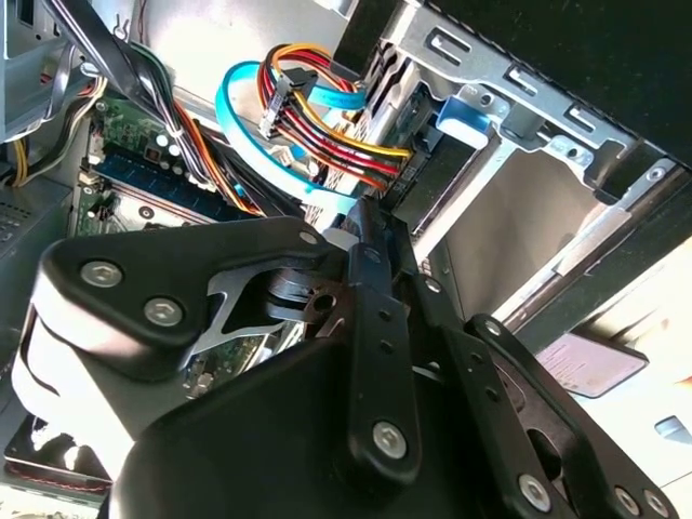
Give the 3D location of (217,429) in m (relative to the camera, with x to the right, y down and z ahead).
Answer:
(-0.018, 0.025, 0.061)

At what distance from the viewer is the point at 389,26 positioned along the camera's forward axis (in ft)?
0.360

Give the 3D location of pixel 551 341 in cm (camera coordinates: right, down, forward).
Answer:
(8.5, 3.4, 17.4)

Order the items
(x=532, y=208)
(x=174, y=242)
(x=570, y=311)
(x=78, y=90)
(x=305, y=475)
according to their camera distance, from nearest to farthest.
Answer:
(x=305, y=475), (x=174, y=242), (x=570, y=311), (x=532, y=208), (x=78, y=90)

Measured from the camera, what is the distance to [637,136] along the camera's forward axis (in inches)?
4.77

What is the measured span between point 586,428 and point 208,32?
0.943ft

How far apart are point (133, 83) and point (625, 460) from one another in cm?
22.2

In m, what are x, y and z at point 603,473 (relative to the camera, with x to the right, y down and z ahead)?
(0.049, 0.041, 0.080)

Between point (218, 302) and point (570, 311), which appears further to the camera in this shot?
point (570, 311)

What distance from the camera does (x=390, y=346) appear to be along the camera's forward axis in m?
0.085

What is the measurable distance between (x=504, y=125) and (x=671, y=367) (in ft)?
1.535

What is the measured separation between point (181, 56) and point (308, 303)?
0.237 meters

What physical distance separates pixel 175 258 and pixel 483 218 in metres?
0.212

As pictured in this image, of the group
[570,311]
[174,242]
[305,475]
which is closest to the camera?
[305,475]

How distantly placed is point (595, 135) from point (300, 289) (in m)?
0.097

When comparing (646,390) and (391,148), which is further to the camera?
(646,390)

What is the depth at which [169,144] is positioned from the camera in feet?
0.957

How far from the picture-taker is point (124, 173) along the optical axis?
287mm

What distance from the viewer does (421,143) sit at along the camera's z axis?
0.143 metres

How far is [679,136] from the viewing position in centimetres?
11.8

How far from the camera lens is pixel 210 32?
26.8cm

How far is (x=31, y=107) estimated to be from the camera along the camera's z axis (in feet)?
0.692

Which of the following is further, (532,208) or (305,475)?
(532,208)
